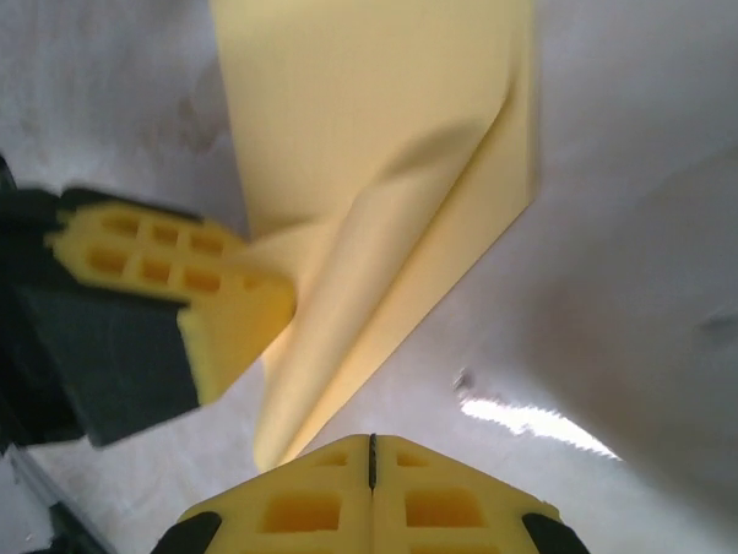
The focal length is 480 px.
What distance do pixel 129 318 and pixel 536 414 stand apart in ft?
0.314

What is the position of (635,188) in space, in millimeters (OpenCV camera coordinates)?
(47, -16, 83)

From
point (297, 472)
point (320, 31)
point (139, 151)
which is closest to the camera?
point (297, 472)

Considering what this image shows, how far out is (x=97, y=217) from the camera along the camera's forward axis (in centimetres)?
13.4

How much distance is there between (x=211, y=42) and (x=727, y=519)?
0.184 metres

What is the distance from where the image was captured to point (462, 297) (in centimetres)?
11.2

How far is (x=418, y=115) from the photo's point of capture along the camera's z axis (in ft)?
0.363

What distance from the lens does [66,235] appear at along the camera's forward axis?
123 mm

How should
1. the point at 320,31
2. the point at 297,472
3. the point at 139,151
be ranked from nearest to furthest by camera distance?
the point at 297,472
the point at 320,31
the point at 139,151

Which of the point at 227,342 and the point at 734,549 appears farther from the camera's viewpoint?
the point at 227,342

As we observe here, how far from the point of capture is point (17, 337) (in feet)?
0.378

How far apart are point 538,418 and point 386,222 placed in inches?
2.21

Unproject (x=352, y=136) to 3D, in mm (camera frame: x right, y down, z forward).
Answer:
(-4, -36, 126)

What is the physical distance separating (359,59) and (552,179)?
0.190 ft

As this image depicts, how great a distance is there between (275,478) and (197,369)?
0.064 metres

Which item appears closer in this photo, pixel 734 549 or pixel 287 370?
pixel 734 549

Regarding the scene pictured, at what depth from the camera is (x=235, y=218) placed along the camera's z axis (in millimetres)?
169

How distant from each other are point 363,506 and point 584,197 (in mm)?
66

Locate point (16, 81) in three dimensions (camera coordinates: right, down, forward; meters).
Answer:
(-0.231, -0.128, 0.315)

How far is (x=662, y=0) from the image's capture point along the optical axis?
0.250 ft

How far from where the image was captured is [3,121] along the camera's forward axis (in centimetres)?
35.6

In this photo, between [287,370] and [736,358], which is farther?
[287,370]

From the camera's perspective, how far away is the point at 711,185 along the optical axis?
2.99 inches
